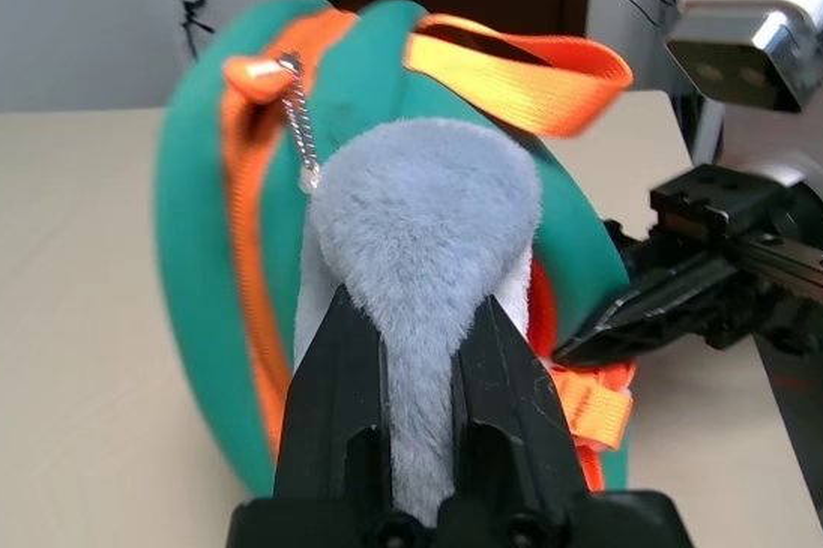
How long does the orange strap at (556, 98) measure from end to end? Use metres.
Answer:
Roughly 0.069 metres.
